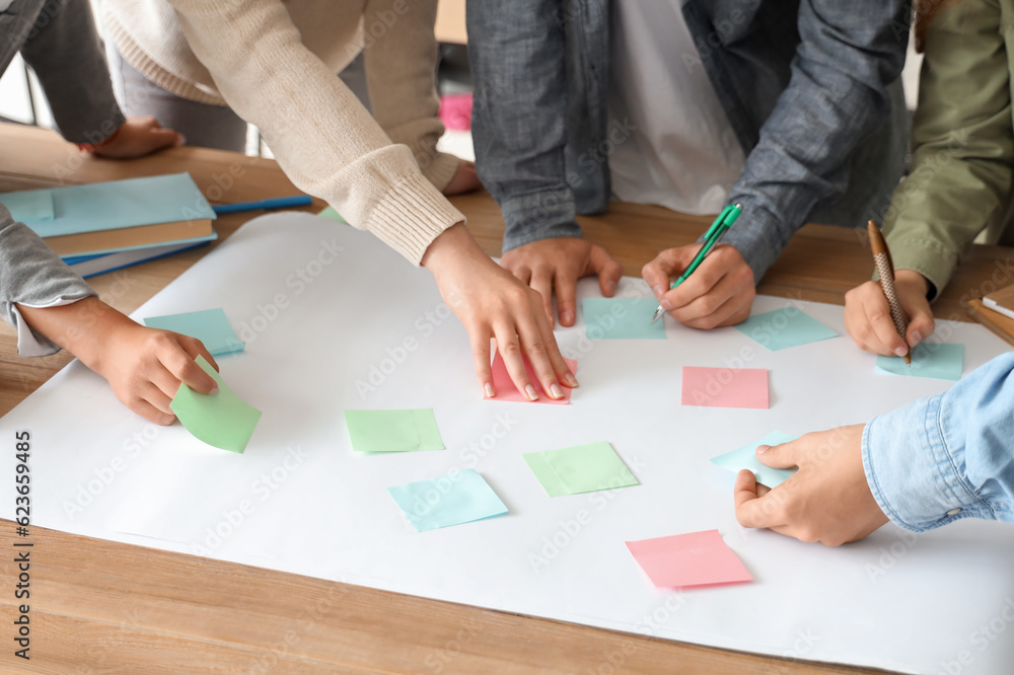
Query: Which is nearer to the camera, would you say: the point at (370,20) or the pale pink sticky note at pixel (689,560)?
Result: the pale pink sticky note at pixel (689,560)
Query: Tell me the distance from the viewpoint to the light blue sticky note at pixel (447,501).
Result: roughly 100 cm
Query: Find the real distance, not the image one, between the light blue sticky note at pixel (447,501) and the pale pink sticky note at pixel (689,560).
Result: roughly 20 cm
Query: How far away does the point at (807,168) sit from the point where this was shot?
Result: roughly 137 cm
Query: Please estimate how far the point at (625,14) lies from the green pen at pixel (707,246).
Result: roughly 34 cm
